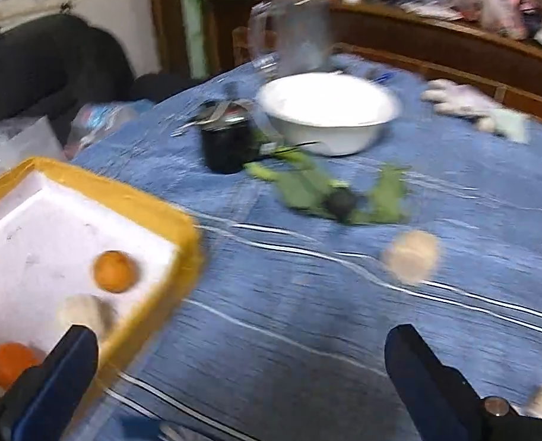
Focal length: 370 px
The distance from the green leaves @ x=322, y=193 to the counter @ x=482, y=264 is 0.139 meters.
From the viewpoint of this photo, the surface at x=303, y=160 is 0.312 meters away.
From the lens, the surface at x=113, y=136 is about 0.392 meters away.
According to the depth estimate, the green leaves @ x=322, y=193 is 0.281 meters from the camera.
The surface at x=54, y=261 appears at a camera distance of 0.245 meters.
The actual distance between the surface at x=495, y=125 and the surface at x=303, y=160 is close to 0.280 meters.
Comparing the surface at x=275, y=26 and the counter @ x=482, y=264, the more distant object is the surface at x=275, y=26.
